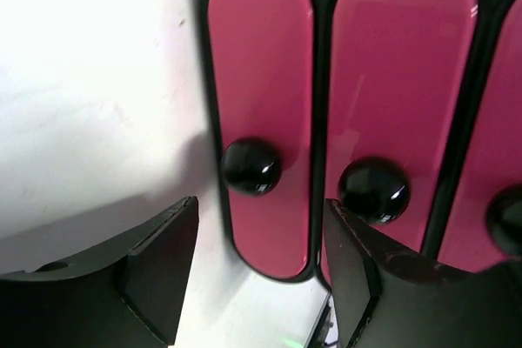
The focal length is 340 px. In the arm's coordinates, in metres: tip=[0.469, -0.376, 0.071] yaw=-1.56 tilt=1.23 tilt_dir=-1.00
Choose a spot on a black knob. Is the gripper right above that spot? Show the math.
Black knob: pixel (374, 187)
Going straight down, the gripper lands at: (169, 187)
Offset right in the picture ~ 0.016 m
Offset up in the picture ~ 0.011 m
Picture right, in the arm's axes = (cos(yaw), sin(yaw)) = (cos(-1.56), sin(-1.56)) = (0.011, -1.000)
Picture up, in the arm's axes = (-sin(yaw), cos(yaw)) = (1.000, 0.011)
Move = offset right * picture right + offset up * picture up = 0.016 * (0.011, -1.000) + 0.011 * (1.000, 0.011) = (0.011, -0.016) m
Target = tip + move = (0.469, -0.376) + (0.011, -0.016) = (0.480, -0.392) m
Distance to move = sqrt(0.011**2 + (-0.016)**2) = 0.019 m
Lined up (within 0.02 m)? 0.019 < 0.02, so yes
